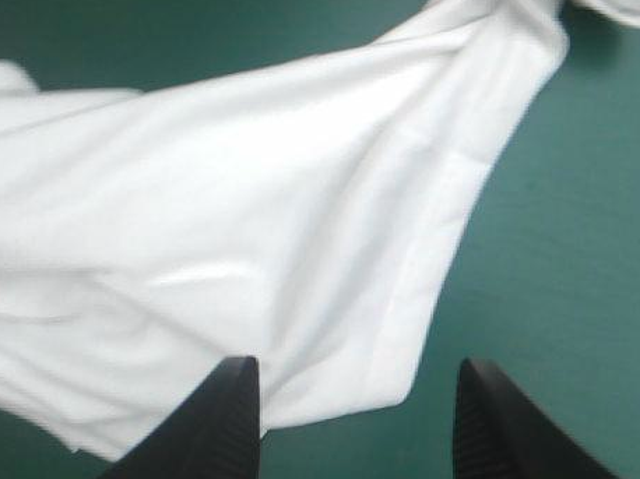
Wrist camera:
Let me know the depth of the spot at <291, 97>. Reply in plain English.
That's 12.1 inches.
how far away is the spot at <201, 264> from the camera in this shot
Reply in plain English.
Roughly 12.3 inches from the viewpoint.
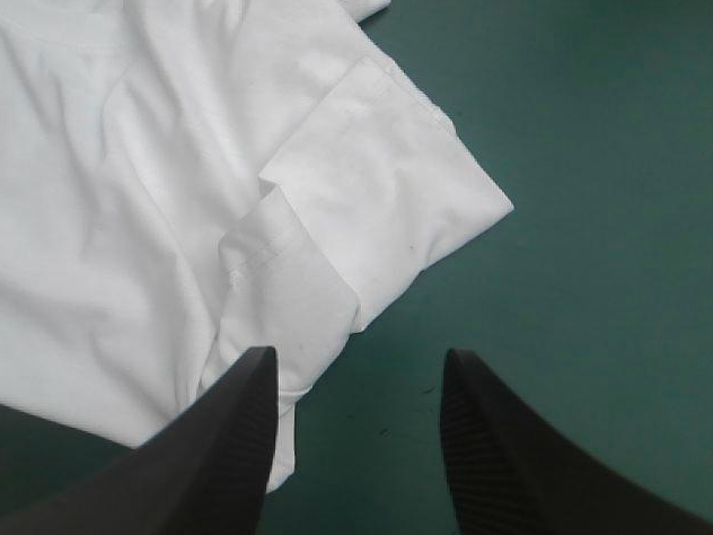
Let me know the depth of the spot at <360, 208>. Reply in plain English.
That's 11.7 inches.
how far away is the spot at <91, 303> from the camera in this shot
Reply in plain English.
Roughly 11.8 inches from the viewpoint.
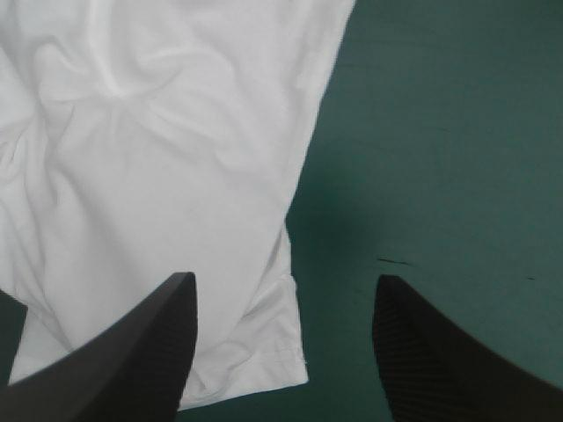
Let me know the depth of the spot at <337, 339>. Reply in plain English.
That's 9.9 inches.
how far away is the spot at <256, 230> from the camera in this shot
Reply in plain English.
Roughly 9.8 inches from the viewpoint.
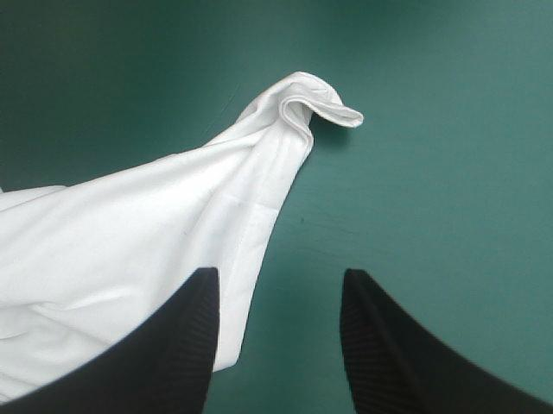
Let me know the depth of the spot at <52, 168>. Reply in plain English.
That's 13.3 inches.
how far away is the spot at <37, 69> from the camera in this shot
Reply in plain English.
Roughly 13.9 inches from the viewpoint.
